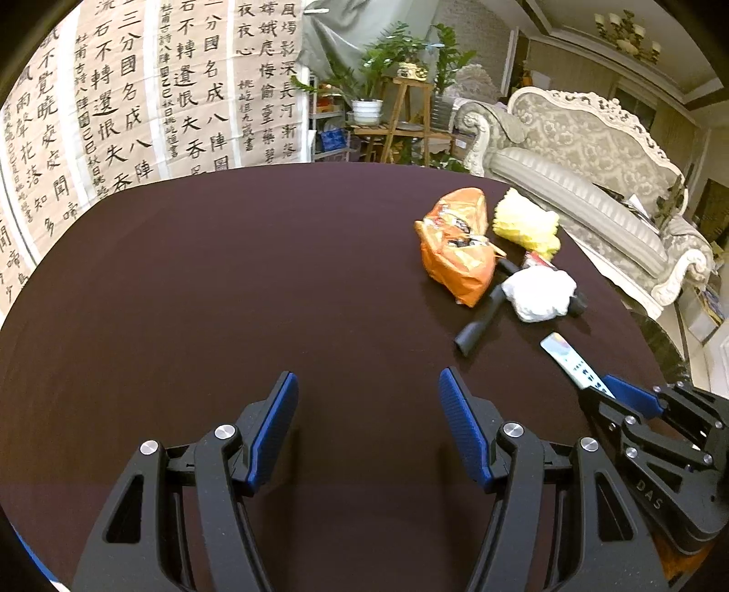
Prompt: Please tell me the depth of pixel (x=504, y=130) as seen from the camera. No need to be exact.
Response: Its depth is about 1.32 m.

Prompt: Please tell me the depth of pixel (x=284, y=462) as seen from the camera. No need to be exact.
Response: Its depth is about 0.11 m.

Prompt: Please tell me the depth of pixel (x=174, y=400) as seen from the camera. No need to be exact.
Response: Its depth is about 0.12 m.

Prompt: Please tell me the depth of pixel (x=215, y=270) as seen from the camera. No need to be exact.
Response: Its depth is about 0.19 m.

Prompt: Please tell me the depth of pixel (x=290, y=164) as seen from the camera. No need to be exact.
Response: Its depth is about 0.36 m.

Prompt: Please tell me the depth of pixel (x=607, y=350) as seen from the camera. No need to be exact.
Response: Its depth is about 0.17 m.

